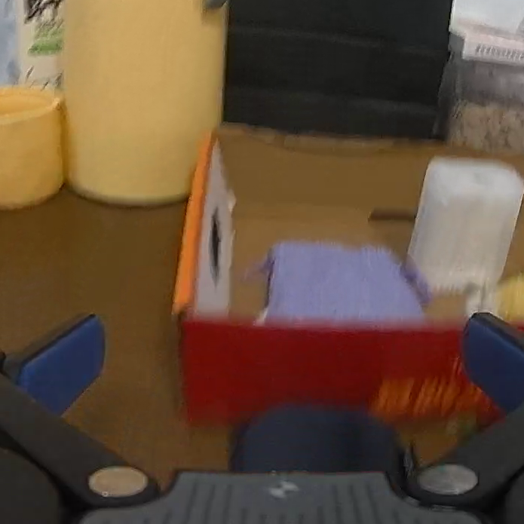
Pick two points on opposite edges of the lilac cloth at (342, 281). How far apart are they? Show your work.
Physical size ≈ 10.2 cm
Opposite edges: (269, 281), (422, 282)
Apparent size = √((422 - 269)² + (282 - 281)²) = 153 px
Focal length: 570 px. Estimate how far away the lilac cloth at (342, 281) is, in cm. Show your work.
Distance = focal length · physical size / apparent size = 570 · 10.2 / 153 = 38.0 cm
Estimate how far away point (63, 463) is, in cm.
6.2
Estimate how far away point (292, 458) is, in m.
0.20
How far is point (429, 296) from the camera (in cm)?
35.7
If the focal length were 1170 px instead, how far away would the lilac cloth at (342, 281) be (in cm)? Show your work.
Distance = focal length · physical size / apparent size = 1170 · 10.2 / 153 = 78.0 cm
